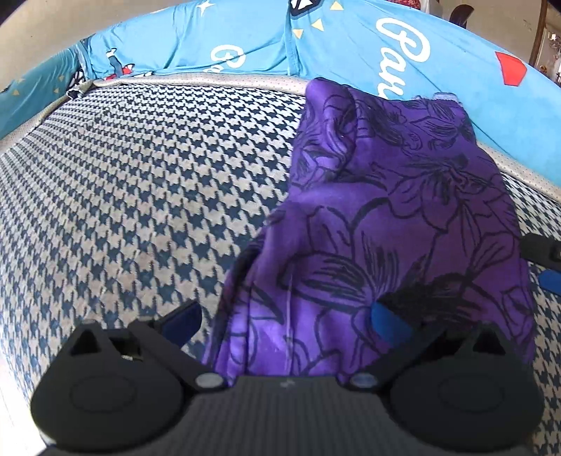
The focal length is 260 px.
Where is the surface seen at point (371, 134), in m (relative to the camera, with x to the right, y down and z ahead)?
(0.069, -0.088, 0.193)

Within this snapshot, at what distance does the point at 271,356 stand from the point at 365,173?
13.0cm

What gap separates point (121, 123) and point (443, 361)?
18.42 inches

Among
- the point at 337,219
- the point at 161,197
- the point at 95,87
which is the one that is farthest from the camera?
the point at 95,87

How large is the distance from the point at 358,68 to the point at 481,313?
1.155ft

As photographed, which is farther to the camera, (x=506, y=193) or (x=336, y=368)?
(x=506, y=193)

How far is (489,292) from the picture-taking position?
0.13m

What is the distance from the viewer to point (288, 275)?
139 millimetres

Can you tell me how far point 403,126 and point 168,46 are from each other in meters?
0.50

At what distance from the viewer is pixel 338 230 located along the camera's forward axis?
0.495 feet

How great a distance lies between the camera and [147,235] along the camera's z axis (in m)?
0.21

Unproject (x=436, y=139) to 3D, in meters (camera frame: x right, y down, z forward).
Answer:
(0.154, -0.105, 0.221)

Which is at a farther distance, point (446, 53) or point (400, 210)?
point (446, 53)

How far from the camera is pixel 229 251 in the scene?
0.646 ft

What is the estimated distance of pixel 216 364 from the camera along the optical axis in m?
0.13

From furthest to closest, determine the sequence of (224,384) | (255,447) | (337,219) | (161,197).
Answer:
1. (161,197)
2. (337,219)
3. (224,384)
4. (255,447)

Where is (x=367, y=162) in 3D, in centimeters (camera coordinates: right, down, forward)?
(5.9, -5.8, 17.6)

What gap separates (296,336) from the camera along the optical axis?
5.36 inches

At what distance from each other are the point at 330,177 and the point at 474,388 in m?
0.14

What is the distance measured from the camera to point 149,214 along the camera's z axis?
0.721 ft

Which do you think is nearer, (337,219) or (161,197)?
(337,219)

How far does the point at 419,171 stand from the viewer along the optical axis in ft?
0.57

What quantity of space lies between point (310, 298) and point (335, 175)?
3.19 inches
